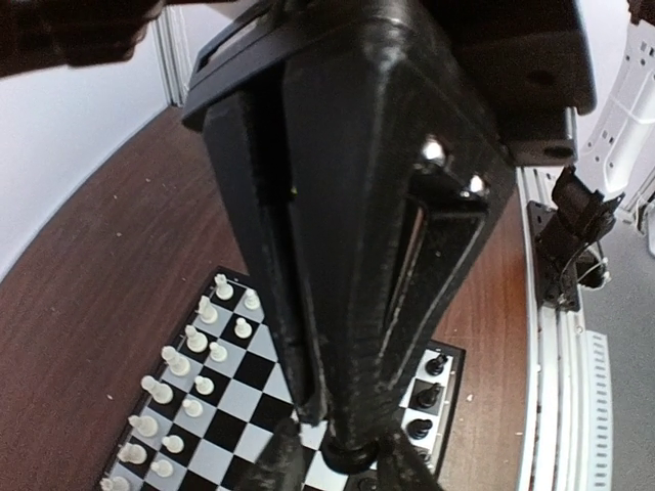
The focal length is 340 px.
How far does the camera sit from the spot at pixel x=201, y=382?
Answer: About 10.6 in.
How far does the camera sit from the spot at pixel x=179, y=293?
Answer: About 14.3 in.
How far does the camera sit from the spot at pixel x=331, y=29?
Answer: About 1.8 in.
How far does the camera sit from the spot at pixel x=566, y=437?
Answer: About 11.0 in.
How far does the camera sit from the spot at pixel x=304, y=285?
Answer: About 2.9 in.
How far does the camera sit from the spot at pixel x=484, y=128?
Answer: About 2.5 in.
